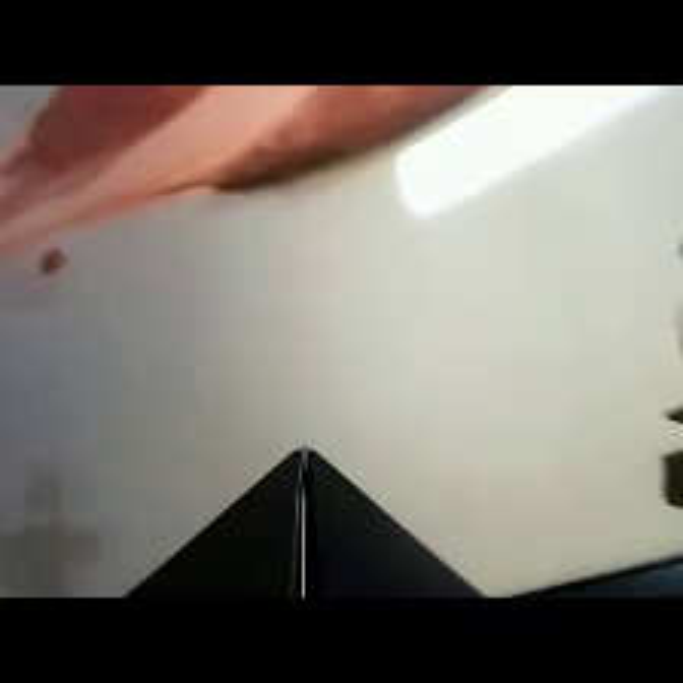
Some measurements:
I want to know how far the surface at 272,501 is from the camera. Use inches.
6.3
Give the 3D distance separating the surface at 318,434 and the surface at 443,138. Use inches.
7.8
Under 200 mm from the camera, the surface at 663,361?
no
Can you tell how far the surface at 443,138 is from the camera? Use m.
0.414
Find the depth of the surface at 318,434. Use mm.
458
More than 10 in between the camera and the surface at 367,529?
no
